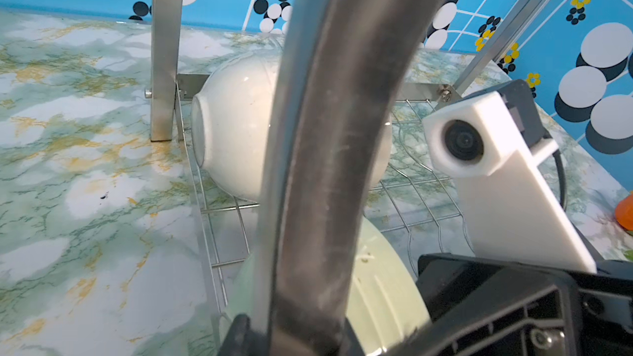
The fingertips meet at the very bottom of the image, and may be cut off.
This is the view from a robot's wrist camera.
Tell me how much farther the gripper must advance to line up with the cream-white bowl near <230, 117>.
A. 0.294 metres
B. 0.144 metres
B. 0.144 metres
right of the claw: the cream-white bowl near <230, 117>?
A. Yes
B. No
B. No
